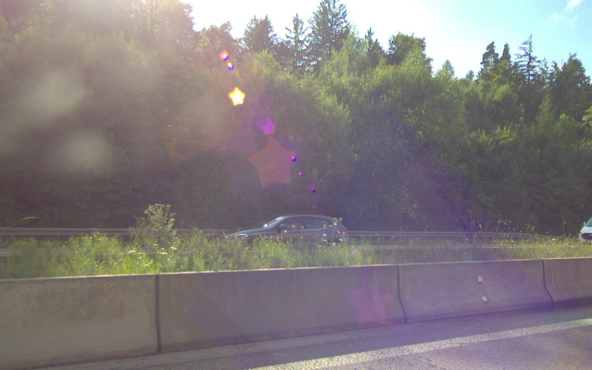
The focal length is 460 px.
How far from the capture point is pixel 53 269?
5.41 m

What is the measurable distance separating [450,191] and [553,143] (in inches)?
582

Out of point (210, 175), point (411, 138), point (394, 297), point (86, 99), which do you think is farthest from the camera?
point (411, 138)

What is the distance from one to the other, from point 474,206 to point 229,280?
3474 cm

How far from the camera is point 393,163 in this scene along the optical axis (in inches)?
1284

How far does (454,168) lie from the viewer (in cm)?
3467

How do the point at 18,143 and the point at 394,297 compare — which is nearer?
the point at 394,297

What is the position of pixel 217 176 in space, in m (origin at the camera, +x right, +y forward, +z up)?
(-4.52, 27.56, 0.47)

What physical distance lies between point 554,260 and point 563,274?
38 centimetres

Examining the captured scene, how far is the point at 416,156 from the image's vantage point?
33584 millimetres

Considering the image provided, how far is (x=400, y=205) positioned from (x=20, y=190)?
2362cm

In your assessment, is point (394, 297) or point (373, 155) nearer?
point (394, 297)

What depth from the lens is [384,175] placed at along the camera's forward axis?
33.5 metres

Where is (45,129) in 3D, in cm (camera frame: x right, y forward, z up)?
(-1394, 2765, 293)

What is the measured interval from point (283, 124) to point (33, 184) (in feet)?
45.2

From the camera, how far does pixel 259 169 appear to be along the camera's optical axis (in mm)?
28787

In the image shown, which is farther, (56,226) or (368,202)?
(368,202)

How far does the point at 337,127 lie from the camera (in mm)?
31186

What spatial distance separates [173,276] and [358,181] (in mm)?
29525

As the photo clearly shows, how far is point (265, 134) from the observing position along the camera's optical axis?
33635 millimetres

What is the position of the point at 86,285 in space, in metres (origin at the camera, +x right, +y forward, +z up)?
(-2.22, 5.11, -1.04)

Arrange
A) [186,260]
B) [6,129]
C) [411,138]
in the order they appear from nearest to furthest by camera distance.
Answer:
[186,260], [6,129], [411,138]

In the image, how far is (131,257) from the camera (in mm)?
5713
